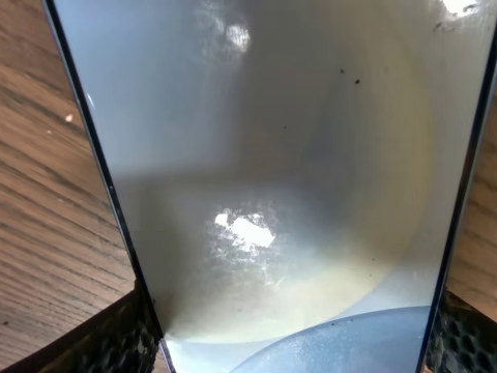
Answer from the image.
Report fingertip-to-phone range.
Approximately 2.2 inches

